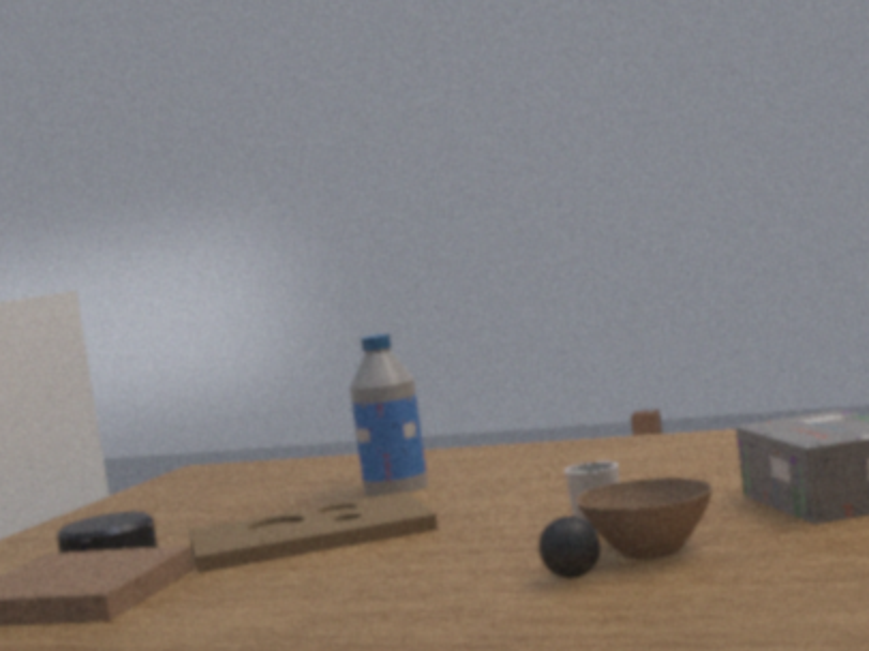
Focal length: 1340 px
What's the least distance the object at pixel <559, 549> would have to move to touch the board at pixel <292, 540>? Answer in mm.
198
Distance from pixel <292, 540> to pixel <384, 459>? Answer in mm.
219
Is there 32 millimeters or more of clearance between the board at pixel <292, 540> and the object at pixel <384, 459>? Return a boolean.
true
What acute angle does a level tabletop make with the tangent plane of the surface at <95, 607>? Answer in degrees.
89
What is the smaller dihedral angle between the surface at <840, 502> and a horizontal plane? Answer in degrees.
90
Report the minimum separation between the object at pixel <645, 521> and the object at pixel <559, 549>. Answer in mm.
10
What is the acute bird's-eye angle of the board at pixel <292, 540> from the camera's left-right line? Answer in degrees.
13
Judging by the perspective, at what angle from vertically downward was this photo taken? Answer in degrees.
86
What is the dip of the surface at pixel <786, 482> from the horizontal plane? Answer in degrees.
90
